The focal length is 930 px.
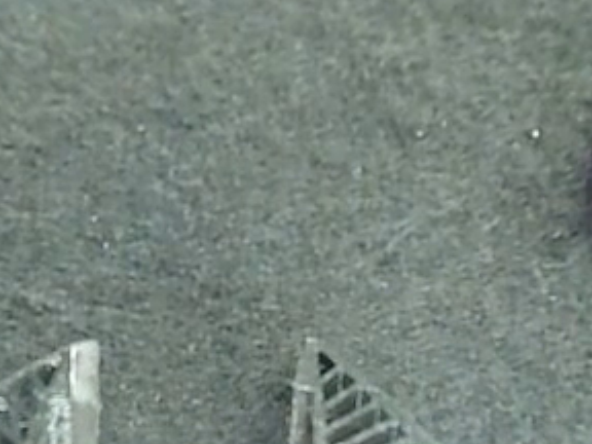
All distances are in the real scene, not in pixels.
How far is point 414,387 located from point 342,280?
1.7cm

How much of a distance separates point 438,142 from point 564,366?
0.111 ft

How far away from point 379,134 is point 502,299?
27 millimetres

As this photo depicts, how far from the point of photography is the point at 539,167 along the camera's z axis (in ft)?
0.400

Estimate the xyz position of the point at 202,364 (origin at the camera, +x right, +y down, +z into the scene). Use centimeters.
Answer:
(-1.2, 1.8, 11.6)

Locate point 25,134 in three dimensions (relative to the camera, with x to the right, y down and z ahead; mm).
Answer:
(-32, -10, 108)

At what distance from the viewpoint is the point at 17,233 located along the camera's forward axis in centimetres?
10.9

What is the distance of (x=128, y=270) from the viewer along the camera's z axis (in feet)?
0.369

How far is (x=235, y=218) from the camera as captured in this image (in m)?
0.114

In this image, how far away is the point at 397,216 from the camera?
119mm

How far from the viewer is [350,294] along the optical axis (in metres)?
0.119

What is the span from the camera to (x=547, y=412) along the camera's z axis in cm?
12.6

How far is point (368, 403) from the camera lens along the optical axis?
0.357 ft

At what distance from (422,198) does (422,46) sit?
0.061 feet

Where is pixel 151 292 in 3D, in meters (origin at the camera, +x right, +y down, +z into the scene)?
(-0.018, 0.009, 0.113)

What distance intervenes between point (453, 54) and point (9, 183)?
56mm

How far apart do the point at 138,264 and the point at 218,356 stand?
1.6cm

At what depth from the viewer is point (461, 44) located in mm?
118
